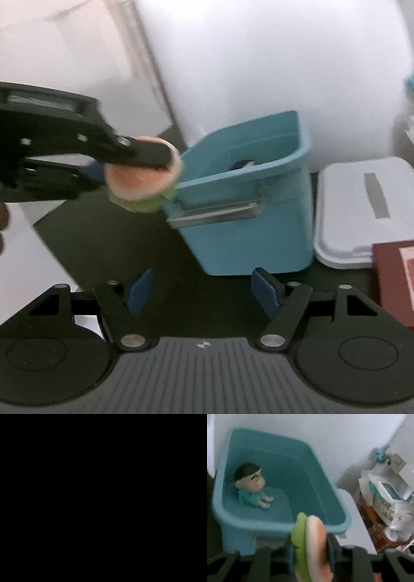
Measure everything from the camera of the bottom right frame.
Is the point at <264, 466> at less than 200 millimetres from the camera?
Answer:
no
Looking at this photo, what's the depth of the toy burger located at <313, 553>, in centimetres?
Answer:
Close to 11.0 centimetres.
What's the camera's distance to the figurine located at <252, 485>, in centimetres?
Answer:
It's 36.6 centimetres away.
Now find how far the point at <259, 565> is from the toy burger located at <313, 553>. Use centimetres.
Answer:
4.1 centimetres or so.
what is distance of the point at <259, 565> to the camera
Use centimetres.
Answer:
Close to 7.8 centimetres.
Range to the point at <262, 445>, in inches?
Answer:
Roughly 15.5 inches.
